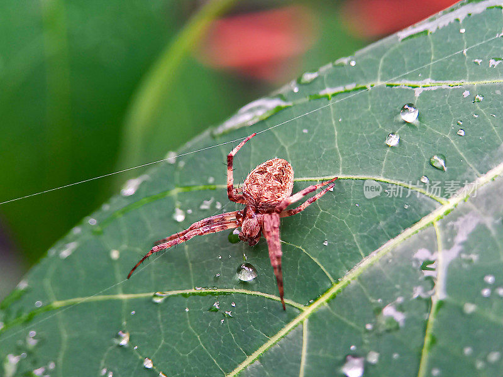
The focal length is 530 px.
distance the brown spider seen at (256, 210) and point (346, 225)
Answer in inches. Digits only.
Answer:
0.5
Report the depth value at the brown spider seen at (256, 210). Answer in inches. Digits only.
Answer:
2.0
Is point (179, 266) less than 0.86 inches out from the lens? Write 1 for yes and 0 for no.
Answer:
0
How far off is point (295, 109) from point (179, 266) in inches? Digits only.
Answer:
0.7
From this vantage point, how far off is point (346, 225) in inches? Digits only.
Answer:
1.6
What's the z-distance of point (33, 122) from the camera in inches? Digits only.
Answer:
2.2
